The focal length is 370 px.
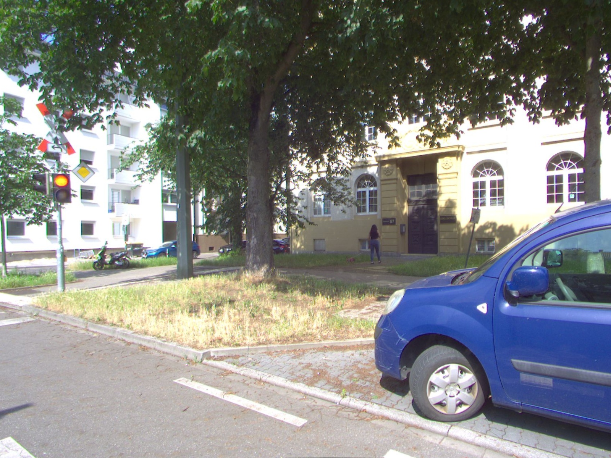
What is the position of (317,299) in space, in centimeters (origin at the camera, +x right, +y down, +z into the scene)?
(24, 139, 768)

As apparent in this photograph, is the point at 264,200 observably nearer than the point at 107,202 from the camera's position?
Yes

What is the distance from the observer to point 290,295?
8.19 meters

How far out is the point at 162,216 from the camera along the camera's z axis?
34.2 m

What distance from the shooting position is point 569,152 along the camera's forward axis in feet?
52.5

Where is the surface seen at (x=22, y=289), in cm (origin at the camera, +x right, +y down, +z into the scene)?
(-826, 170, 1146)

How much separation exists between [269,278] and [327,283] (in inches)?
57.7

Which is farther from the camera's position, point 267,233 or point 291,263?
point 291,263

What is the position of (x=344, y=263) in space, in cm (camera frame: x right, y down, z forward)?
(171, 145, 1618)

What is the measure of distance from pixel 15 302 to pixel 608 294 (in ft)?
36.7

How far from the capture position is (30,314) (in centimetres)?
763

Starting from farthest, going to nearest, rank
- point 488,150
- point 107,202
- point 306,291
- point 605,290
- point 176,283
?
point 107,202 > point 488,150 > point 176,283 > point 306,291 > point 605,290

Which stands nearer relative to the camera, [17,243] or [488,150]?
[488,150]

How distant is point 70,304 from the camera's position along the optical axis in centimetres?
744

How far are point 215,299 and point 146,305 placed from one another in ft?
4.50

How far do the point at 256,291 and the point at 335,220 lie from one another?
14.9m

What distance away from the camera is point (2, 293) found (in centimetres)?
1074

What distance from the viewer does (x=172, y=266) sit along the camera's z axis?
59.0 feet

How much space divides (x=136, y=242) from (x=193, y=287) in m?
25.9

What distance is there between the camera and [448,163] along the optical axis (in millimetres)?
18480

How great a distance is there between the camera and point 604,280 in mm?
3449

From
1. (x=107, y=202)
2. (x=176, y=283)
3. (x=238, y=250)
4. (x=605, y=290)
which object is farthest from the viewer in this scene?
(x=107, y=202)

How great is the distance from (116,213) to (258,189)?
2704 centimetres
